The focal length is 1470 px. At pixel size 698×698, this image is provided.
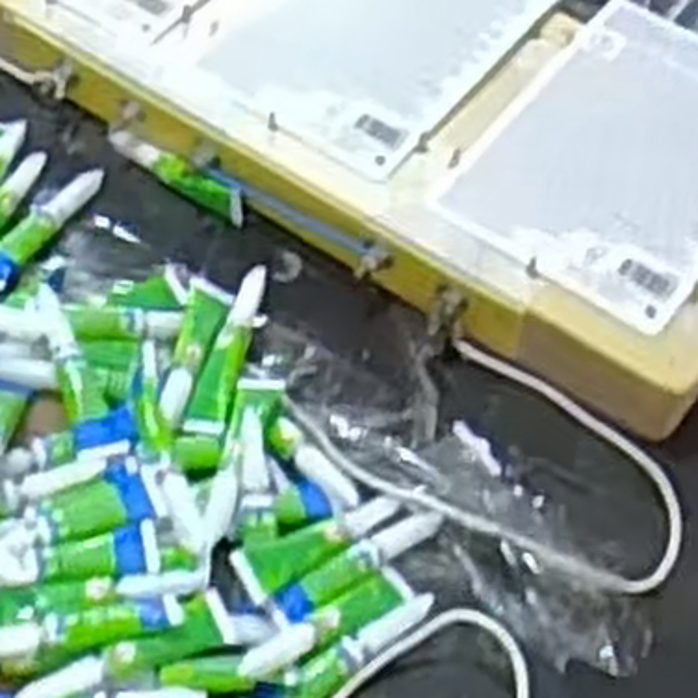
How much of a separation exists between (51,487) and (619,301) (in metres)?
0.242

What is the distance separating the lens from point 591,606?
1.867 ft

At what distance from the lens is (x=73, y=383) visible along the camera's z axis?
1.905 feet

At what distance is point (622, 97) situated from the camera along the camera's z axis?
67.8cm

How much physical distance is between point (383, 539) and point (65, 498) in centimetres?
12.3

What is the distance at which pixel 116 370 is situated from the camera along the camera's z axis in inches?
23.43

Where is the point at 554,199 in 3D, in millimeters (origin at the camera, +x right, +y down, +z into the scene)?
(88, -64, 638)

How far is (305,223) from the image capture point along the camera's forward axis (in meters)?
0.647

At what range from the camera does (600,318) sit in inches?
23.99

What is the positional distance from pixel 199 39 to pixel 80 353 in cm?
18.0

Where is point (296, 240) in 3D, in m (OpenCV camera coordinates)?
(-0.024, -0.049, 0.661)

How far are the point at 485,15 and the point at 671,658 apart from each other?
31.6 centimetres

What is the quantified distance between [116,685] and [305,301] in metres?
0.203

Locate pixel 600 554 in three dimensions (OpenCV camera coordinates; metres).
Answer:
(0.098, 0.080, 0.581)

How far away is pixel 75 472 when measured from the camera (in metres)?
0.561

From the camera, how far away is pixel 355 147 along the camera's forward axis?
0.652 m

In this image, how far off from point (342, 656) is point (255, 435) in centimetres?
9.2

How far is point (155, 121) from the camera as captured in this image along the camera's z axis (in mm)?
672
